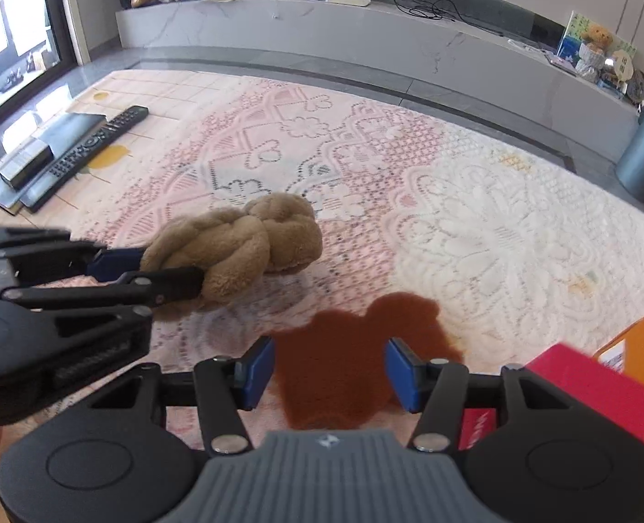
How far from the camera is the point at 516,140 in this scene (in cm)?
116.2

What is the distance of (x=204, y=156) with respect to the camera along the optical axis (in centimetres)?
35.6

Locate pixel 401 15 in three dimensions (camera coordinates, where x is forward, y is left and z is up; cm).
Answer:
(117.9, -33.4, 106.5)

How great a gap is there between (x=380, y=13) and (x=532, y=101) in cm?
78.0

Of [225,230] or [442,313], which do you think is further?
[442,313]

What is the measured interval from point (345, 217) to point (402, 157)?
0.119m

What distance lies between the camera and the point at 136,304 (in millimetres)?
117

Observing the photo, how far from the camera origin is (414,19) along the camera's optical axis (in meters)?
1.167

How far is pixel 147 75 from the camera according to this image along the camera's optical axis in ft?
1.685

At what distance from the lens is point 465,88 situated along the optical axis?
4.314 ft

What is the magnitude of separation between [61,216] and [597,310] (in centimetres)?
57.4

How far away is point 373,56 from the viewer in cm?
138.3

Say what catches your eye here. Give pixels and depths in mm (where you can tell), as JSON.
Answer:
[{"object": "remote control", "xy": [94, 142], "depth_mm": 363}, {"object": "lace tablecloth", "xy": [475, 229]}, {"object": "red box", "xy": [613, 399], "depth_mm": 99}, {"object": "plush", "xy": [254, 238], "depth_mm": 180}]

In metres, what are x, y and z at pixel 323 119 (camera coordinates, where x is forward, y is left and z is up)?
(0.408, -0.001, 0.180)

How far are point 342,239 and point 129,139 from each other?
32.2 centimetres

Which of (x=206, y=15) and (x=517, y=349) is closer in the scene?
(x=517, y=349)

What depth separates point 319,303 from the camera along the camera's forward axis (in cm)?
25.5

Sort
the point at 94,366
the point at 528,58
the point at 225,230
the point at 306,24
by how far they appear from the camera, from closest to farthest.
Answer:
the point at 94,366
the point at 225,230
the point at 528,58
the point at 306,24
